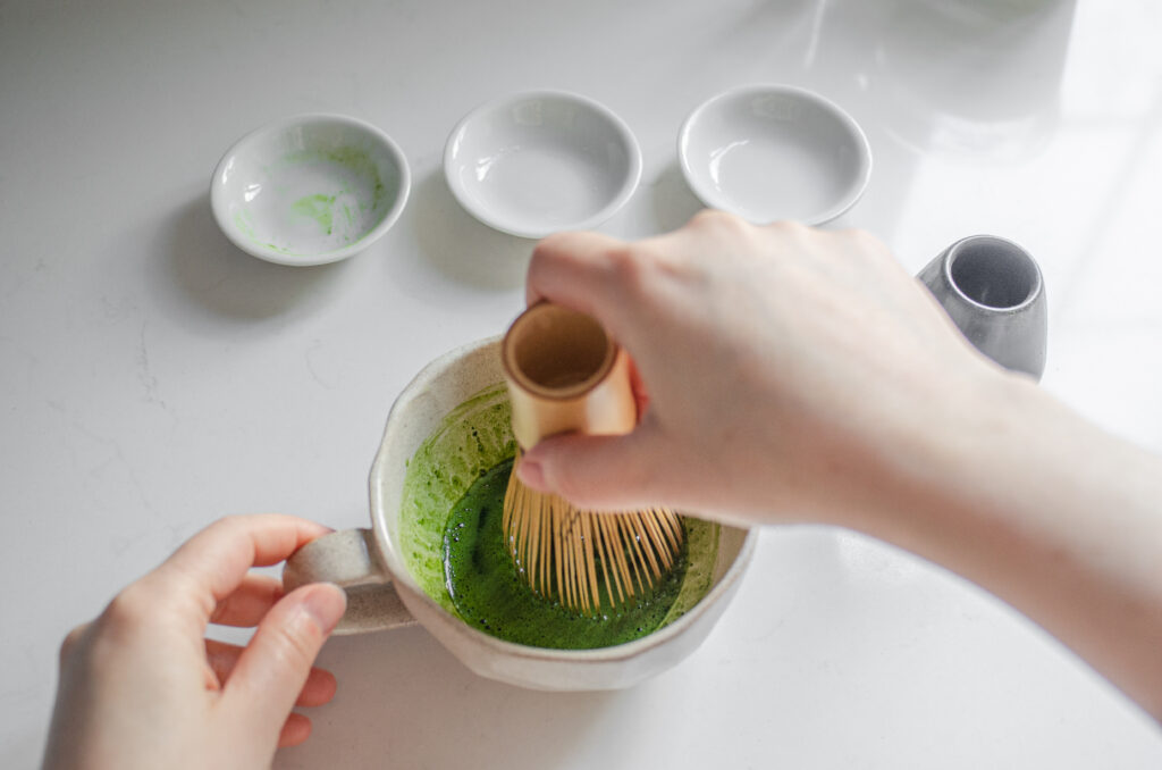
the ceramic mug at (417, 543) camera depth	44.1 centimeters
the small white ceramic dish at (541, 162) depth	58.1 centimeters
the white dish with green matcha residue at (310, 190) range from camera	56.8 centimeters
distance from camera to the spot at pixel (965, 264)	48.2 centimeters
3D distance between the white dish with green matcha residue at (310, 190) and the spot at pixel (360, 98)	5.5 centimeters
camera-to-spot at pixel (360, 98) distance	59.9 centimeters
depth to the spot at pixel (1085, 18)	62.9 centimeters
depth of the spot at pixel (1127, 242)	55.8 centimeters
